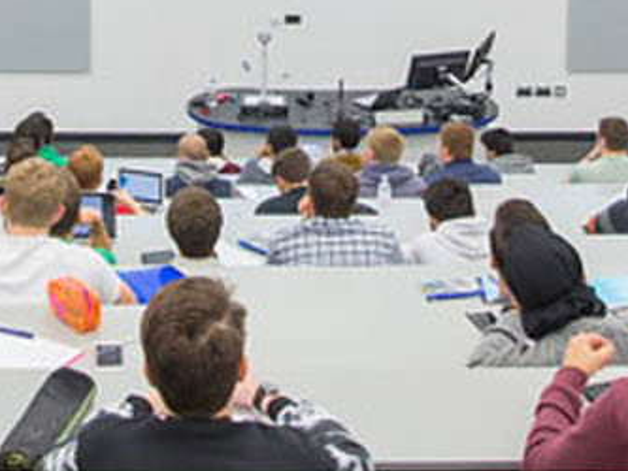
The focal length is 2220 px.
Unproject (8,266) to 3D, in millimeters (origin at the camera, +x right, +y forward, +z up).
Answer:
(-770, 5561, -78)

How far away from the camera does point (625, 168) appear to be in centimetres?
876

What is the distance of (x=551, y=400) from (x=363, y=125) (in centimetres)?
711

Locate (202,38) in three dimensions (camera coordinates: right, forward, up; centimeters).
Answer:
(-64, 1254, 112)

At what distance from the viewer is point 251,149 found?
476 inches

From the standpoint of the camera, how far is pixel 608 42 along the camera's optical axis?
12.7m

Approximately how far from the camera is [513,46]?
1262 cm

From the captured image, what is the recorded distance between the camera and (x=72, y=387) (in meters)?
3.85

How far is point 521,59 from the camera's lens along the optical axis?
12644 millimetres

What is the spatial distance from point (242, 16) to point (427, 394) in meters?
8.44

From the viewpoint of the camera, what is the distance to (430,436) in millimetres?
3992

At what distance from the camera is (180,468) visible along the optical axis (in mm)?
3479

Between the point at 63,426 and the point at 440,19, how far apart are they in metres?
9.02

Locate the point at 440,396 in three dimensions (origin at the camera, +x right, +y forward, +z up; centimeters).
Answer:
(23, 420, -30)

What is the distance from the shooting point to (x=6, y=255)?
558 cm
